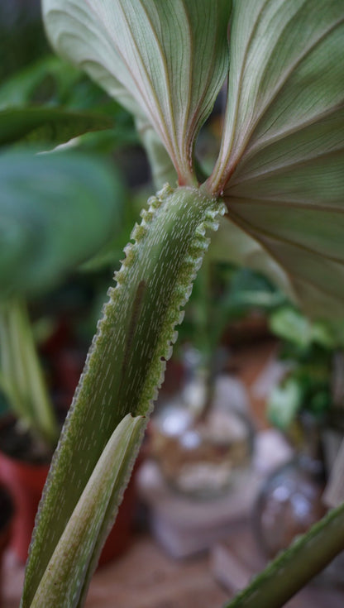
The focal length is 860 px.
Could you tell me the width of the glass jar at [203, 437]?
A. 2.3 inches
B. 4.1 inches
C. 1.3 inches
B

How broad is the blurred green leaf at [284, 403]?
A. 1.2 inches
B. 1.8 inches
A

Give me the range from the camera to the small plant in background at [303, 368].
A. 73.5 inches
B. 48.0 inches
C. 31.3 inches
C

What depth does the camera see the blurred green leaf at [284, 403] at?
A. 124.3 inches
B. 15.4 inches
C. 30.9 inches
D. 61.9 inches
C

